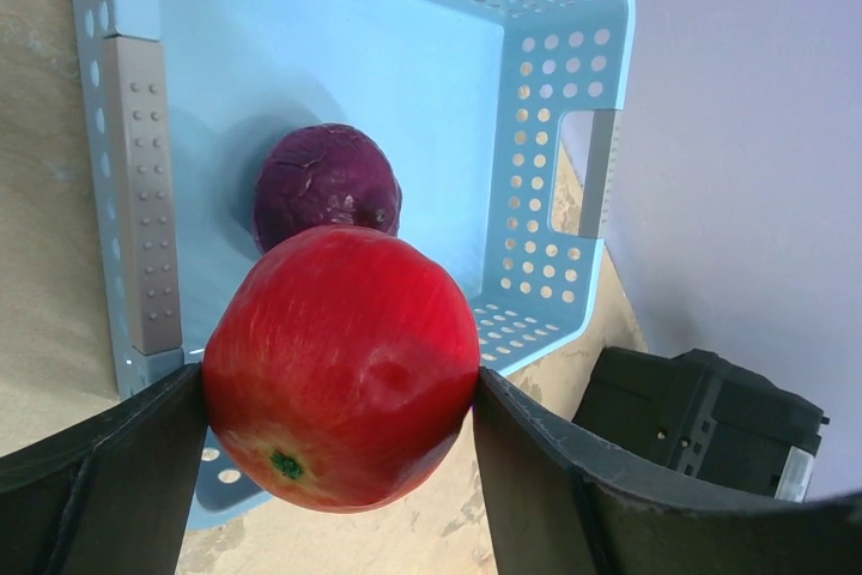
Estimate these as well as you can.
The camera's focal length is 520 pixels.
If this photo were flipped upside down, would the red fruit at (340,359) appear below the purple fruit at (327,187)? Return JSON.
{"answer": "no"}
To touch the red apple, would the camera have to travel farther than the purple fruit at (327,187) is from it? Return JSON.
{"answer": "no"}
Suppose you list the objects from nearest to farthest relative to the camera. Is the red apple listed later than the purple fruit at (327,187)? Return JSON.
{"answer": "no"}
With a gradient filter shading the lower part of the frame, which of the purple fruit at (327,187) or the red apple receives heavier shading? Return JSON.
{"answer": "the red apple"}
